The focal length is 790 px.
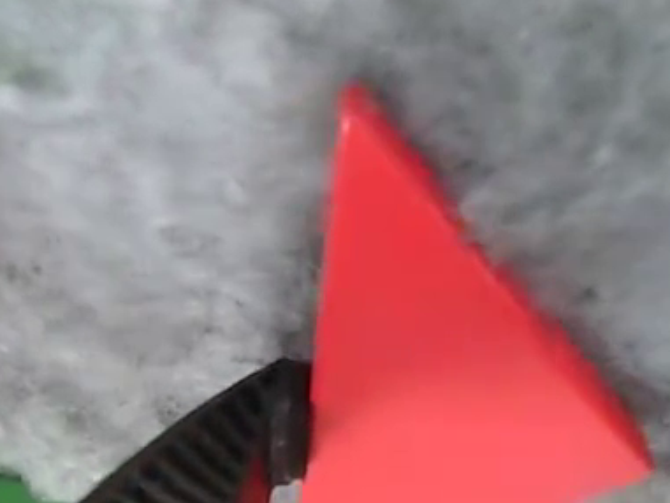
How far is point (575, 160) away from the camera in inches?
3.54

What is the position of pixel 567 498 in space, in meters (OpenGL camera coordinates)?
(0.033, -0.035, -0.110)

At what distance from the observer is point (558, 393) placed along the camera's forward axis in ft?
0.335

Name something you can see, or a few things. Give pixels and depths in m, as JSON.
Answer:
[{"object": "red triangle", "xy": [440, 373], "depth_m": 0.104}]

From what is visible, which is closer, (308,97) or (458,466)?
(308,97)

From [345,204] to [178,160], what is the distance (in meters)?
0.020

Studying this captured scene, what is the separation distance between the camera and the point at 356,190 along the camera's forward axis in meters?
0.093

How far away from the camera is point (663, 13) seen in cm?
8.0

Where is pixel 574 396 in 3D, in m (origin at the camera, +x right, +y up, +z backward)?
(0.031, -0.019, -0.102)

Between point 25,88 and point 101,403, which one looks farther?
point 101,403

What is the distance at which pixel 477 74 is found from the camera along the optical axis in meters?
0.085

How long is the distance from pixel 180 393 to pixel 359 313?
0.033 m

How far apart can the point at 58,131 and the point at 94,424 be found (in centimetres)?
4.9

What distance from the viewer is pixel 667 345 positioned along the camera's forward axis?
4.06 inches

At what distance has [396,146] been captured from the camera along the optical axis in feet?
0.297

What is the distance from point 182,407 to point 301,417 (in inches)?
0.78

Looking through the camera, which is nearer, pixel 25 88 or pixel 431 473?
pixel 25 88

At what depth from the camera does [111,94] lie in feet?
0.298
